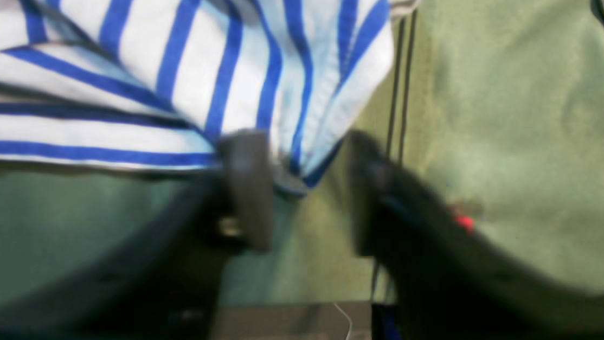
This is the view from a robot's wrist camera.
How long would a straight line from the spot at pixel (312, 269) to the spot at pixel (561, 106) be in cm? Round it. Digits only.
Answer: 16
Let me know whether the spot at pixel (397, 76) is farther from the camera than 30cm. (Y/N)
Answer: N
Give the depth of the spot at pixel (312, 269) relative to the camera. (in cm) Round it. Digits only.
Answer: 15
